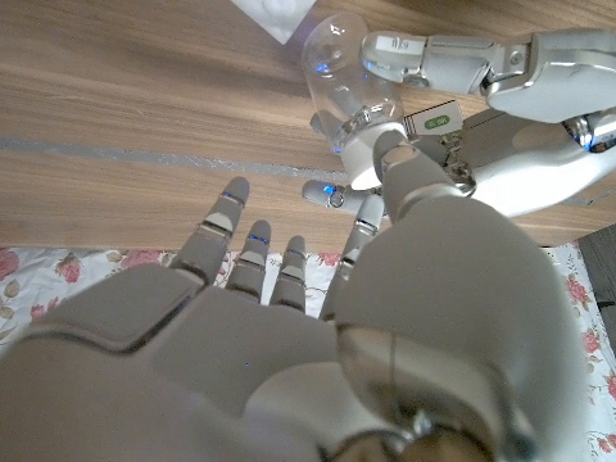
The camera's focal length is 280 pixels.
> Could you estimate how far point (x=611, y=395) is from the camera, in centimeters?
66.1 centimeters
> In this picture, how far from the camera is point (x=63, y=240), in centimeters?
46.4 centimeters
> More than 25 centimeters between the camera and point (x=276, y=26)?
no
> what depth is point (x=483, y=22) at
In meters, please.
0.237 meters
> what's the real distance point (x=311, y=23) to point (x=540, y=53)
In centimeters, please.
15.9 centimeters
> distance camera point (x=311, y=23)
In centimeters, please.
22.5 centimeters
